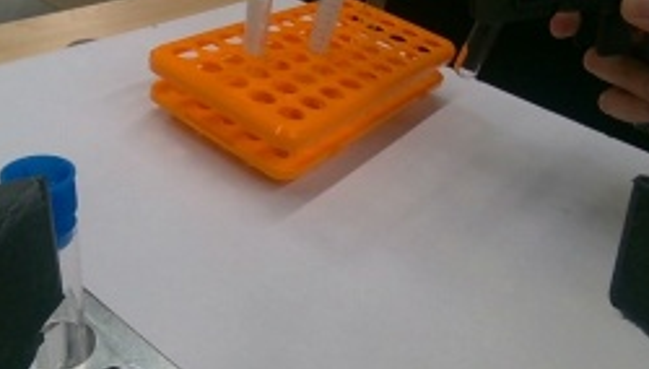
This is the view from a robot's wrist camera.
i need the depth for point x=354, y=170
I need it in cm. About 39.1 cm.
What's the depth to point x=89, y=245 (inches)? About 10.9 in.
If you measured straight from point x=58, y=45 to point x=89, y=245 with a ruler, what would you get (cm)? About 27.4 cm.
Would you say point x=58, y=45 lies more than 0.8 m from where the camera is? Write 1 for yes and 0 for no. 0
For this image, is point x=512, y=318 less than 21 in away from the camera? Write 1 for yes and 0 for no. 1
